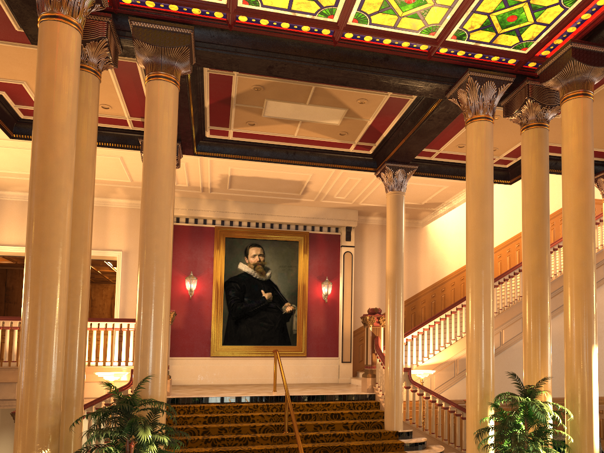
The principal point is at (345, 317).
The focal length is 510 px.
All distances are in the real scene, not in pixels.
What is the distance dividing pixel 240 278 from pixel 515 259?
8.53 metres

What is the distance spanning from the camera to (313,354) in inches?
554

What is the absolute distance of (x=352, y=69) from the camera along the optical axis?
6.47 metres

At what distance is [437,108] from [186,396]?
654 cm

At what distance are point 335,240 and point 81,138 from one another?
30.8 ft

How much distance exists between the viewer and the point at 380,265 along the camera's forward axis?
49.1ft

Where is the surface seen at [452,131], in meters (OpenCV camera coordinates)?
(1.86, -3.25, 8.92)

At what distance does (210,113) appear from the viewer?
8.28 metres

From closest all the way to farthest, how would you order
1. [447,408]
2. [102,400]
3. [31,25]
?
[31,25], [102,400], [447,408]

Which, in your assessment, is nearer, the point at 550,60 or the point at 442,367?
the point at 550,60

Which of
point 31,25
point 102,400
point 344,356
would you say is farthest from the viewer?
point 344,356

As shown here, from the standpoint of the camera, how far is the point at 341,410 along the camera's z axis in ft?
32.6

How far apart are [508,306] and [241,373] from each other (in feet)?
22.8

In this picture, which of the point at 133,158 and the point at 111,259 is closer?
the point at 133,158

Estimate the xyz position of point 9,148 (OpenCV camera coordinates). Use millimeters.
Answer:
(-6554, -3299, 10014)

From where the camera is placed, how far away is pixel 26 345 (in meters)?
4.41

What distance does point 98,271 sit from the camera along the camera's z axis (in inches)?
600

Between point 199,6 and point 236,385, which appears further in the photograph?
point 236,385

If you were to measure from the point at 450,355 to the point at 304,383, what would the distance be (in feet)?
14.7

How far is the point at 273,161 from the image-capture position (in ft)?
31.5

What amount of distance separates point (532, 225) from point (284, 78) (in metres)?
3.77

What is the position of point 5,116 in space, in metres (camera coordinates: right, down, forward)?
(-5.40, -3.19, 8.14)

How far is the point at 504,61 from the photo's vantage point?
6743 mm
